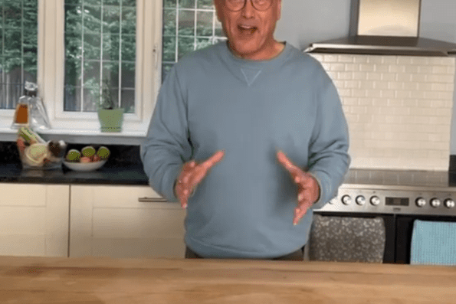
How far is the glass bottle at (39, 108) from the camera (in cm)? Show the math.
Edge pixels: (29, 81), (41, 129)
True size ≈ 28.9 cm
Apparent size = sqrt((41 - 29)^2 + (129 - 81)^2) = 49 px
Focal length ≈ 620 px
Depth = focal length * true size / apparent size = 620 * 28.9 / 49 = 365.7 cm
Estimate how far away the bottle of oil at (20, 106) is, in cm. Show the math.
Edge pixels: (25, 89), (17, 129)
True size ≈ 23.3 cm
Apparent size = sqrt((25 - 17)^2 + (129 - 89)^2) = 41 px
Depth = focal length * true size / apparent size = 620 * 23.3 / 41 = 352.3 cm
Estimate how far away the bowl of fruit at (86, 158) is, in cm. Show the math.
Edge pixels: (64, 157), (109, 157)
True size ≈ 24.5 cm
Apparent size = 109 - 64 = 45 px
Depth = focal length * true size / apparent size = 620 * 24.5 / 45 = 337.6 cm
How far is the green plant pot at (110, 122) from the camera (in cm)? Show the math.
Edge pixels: (98, 119), (123, 119)
True size ≈ 14.8 cm
Apparent size = 123 - 98 = 25 px
Depth = focal length * true size / apparent size = 620 * 14.8 / 25 = 367.0 cm
